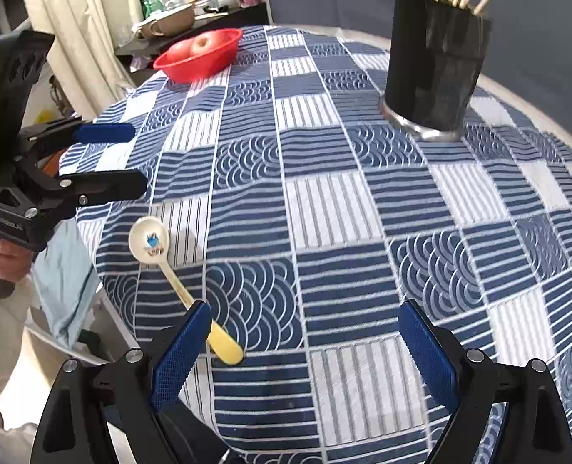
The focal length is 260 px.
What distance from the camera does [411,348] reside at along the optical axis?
9.0 centimetres

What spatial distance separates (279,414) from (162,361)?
0.115 metres

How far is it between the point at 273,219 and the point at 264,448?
0.183m

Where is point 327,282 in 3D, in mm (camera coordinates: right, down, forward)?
(30, 38, 185)

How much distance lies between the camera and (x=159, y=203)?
0.811 feet

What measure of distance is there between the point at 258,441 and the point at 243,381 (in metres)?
0.047

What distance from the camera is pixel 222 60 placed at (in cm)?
36.5

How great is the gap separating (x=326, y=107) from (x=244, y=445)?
1.164ft

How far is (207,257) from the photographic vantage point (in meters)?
0.209

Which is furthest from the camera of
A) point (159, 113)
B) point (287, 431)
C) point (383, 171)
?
point (159, 113)

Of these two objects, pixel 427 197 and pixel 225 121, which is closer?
pixel 427 197

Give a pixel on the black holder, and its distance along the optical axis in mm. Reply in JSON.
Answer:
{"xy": [436, 61], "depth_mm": 169}

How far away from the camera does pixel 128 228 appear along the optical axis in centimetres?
23.8

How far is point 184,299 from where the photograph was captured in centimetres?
18.8

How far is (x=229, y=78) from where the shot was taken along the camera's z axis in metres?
0.370

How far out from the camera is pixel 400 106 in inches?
9.54

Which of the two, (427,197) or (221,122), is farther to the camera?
(221,122)

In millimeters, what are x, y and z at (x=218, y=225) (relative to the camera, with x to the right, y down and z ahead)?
(-60, -6, 223)
